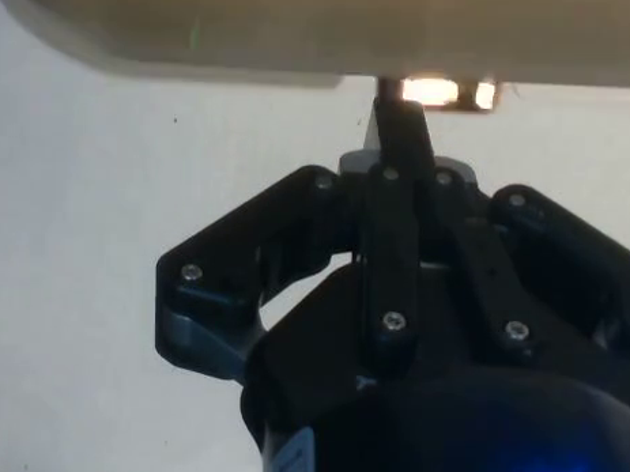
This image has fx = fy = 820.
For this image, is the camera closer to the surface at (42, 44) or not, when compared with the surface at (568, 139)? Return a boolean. true
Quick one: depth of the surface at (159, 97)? 50.4 centimetres
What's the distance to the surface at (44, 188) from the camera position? 54.1 centimetres
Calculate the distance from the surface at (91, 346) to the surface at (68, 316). 3.8 centimetres
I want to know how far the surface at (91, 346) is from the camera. 64.5 centimetres
